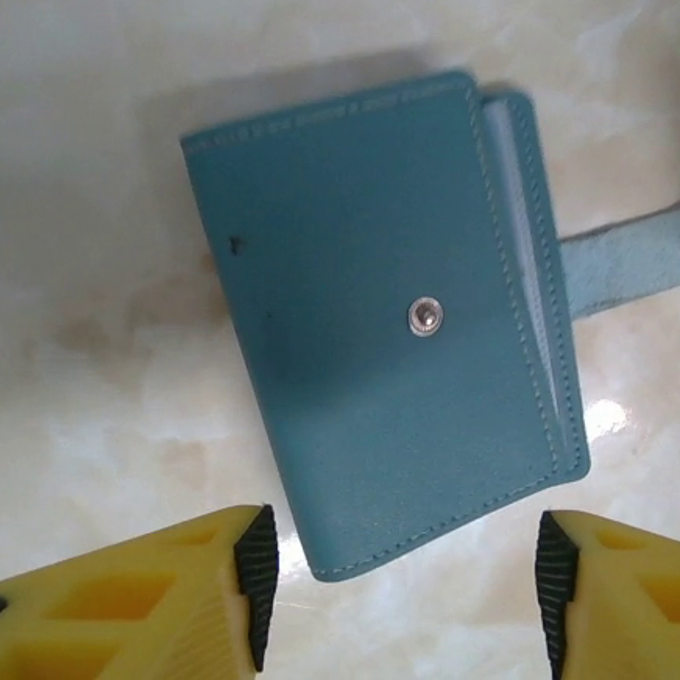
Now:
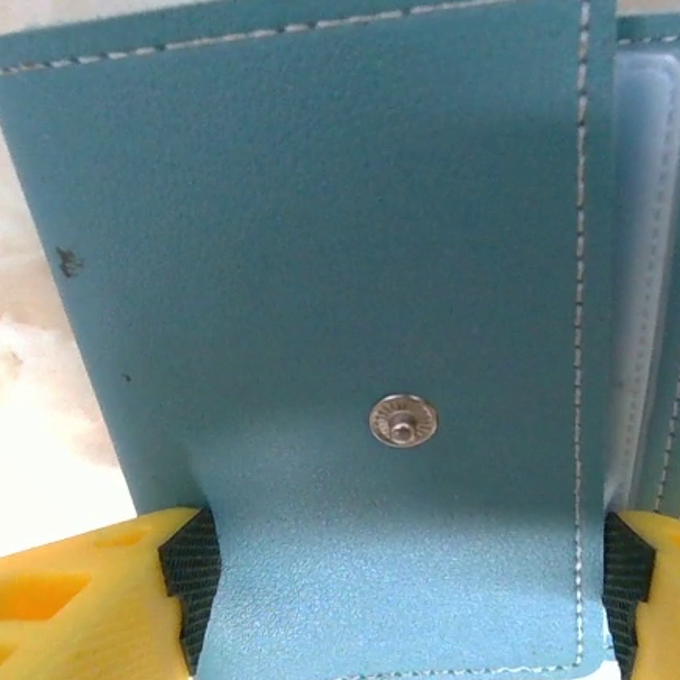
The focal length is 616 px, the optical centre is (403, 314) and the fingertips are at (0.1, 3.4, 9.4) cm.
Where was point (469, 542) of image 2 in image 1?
[474, 388]
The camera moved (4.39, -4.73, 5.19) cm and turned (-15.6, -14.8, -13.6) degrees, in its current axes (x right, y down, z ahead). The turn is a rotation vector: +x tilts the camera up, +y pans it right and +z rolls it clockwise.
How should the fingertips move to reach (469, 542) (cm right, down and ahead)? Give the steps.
In image 1: (474, 388)
Lens distortion: small
With the camera's turn undone = (474, 388) rotated by (15.6, 14.8, 13.6) degrees = (643, 255)
Shift in y = 255 - 542 = -287 px
Pixels from centre = 255 - 314 = -59 px
Depth = (focal length × move down - pixels from centre × move ahead) / shift = (616 × (-4.73) - (-59) × 5.19) / (-287) = (-2913.68 - (-306.21)) / (-287) = -2607.47 / (-287) = 9.1 cm
Right of the camera = (x - centre x) × depth / focal length = (469 - 403) × 9.1 / 616 = 1.0 cm
Down from the camera = (y - centre y) × depth / focal length = (542 - 314) × 9.1 / 616 = 3.4 cm
Offset = (right, down, depth) - fingertips = (1.0, 3.4, 9.1) - (0.1, 3.4, 9.4) = (0.9, 0.0, -0.3) cm
Between the fingers? yes
